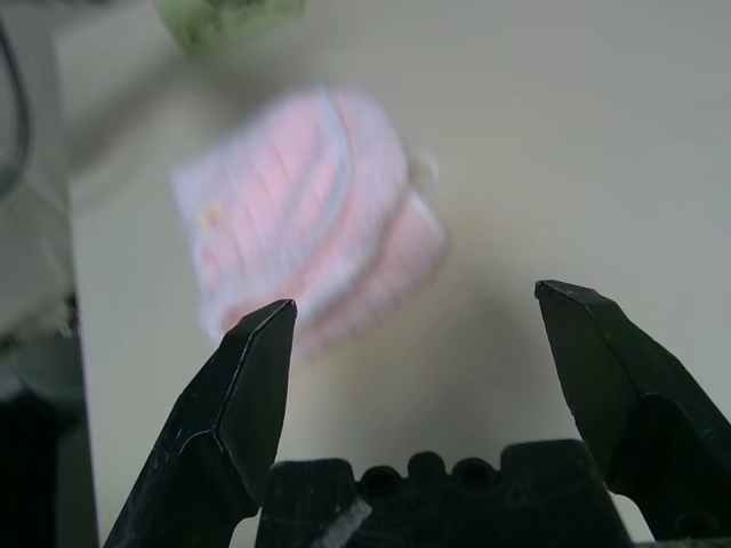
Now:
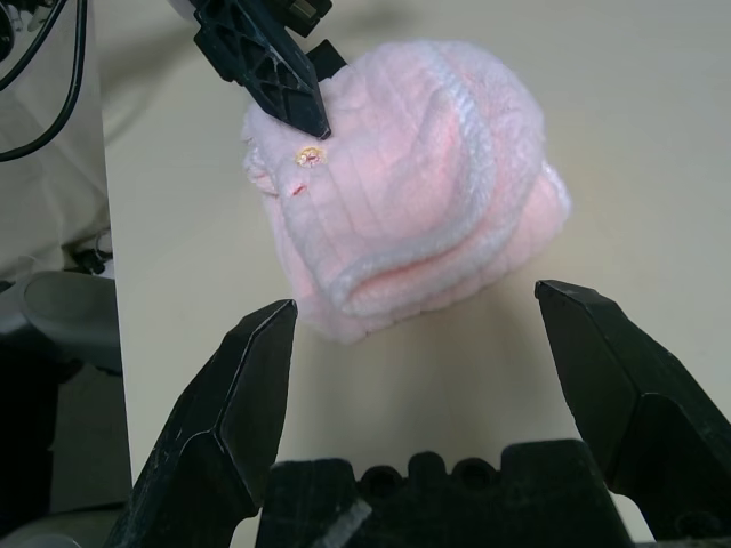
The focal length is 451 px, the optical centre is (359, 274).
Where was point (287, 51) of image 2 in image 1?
moved
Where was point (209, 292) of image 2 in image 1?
[150, 346]
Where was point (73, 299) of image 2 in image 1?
[61, 356]
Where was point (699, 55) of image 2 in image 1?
[593, 69]
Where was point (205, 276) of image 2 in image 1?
[147, 332]
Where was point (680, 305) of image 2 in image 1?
hidden
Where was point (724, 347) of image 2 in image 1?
hidden
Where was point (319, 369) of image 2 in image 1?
hidden
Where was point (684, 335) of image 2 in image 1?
hidden
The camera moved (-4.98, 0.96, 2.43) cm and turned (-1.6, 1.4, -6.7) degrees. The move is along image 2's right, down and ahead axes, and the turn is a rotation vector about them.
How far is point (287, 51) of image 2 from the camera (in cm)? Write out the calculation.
In image 1: it moved, so can't triangulate
Depth by eye ≈ 20.7 cm
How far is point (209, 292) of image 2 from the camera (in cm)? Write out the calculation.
In image 1: (150, 346)
Lens distortion: small
Without the rotation = (150, 346) rotated by (1.6, -1.4, 6.7) degrees = (131, 308)
Disparity in x = 131 - 209 = -78 px
Pixels from centre = 131 - 359 = -228 px
Depth = (focal length * move right - pixels from centre * move ahead) / disparity = (451 * (-4.98) - (-228) * 2.43) / (-78) = (-2245.98 - (-554.04)) / (-78) = -1691.94 / (-78) = 21.7 cm
